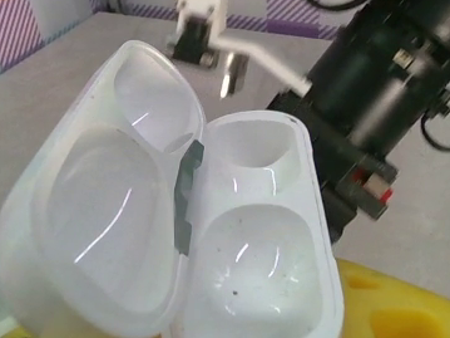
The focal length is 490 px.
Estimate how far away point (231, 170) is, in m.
0.085
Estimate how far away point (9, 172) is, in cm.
49.0
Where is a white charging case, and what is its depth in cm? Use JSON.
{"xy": [152, 221], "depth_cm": 6.4}
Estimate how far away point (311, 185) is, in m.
0.074
